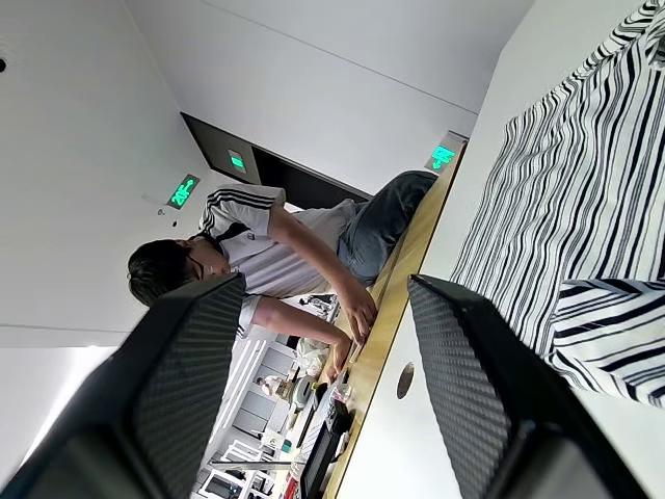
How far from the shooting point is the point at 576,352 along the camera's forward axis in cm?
14.7

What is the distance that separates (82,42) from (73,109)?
13.65 inches

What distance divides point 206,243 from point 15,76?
4.542 feet

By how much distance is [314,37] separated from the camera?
1.41 m

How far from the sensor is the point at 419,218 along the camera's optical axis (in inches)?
33.35

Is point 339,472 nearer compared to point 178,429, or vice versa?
point 178,429

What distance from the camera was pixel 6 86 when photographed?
1.38m

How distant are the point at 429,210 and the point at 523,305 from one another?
1.772ft

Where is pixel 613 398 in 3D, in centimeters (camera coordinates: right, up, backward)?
(13.3, -6.3, -14.9)

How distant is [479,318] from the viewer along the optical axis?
0.225 ft

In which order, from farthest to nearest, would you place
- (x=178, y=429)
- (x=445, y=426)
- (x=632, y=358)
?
(x=632, y=358) → (x=445, y=426) → (x=178, y=429)

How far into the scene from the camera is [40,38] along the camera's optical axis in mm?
1418

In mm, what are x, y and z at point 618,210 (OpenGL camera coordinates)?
(170, 33, -187)

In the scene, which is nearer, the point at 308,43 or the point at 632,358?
the point at 632,358

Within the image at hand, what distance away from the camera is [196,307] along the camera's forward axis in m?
0.07

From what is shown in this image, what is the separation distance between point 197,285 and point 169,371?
0.089 ft

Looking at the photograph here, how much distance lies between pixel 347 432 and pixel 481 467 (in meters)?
0.59

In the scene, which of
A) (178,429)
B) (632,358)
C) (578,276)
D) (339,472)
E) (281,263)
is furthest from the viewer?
(281,263)

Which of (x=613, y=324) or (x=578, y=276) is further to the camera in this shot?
(x=578, y=276)

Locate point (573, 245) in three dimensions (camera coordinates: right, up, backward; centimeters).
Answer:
(16.2, 1.4, -21.3)

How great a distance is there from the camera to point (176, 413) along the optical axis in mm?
63

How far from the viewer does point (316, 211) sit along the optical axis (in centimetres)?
118.0

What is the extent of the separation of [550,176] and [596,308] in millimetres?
192
